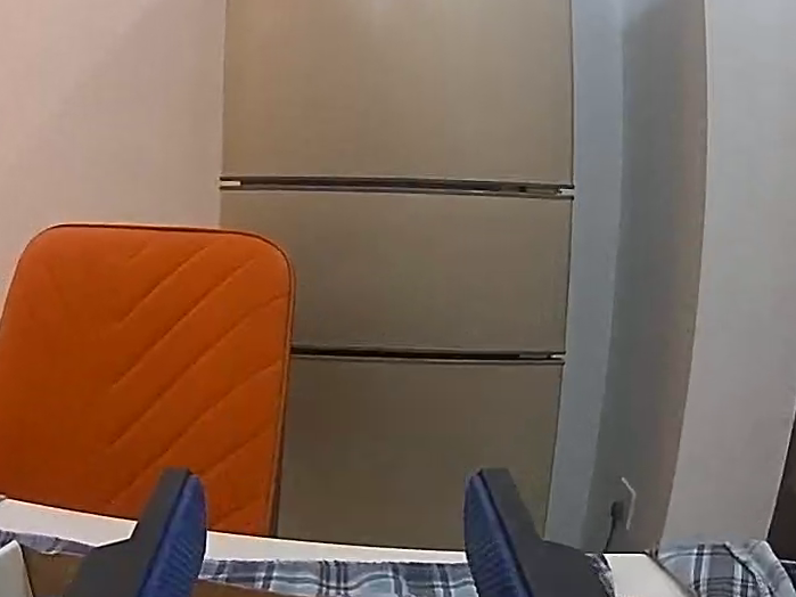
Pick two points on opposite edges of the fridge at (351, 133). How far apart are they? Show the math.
Actual size: about 51.7 cm
Edge pixels: (223, 130), (572, 139)
Size in the image = sqrt((572 - 223)^2 + (139 - 130)^2) = 349 px
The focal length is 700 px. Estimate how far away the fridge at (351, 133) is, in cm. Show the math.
Distance from the camera = focal length * actual size / size in the image = 700 * 51.7 / 349 = 103.7 cm
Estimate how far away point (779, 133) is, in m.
1.003
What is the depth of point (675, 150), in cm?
115.9
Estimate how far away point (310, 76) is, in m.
0.990
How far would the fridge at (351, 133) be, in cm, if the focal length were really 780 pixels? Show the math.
Distance from the camera = focal length * actual size / size in the image = 780 * 51.7 / 349 = 115.5 cm
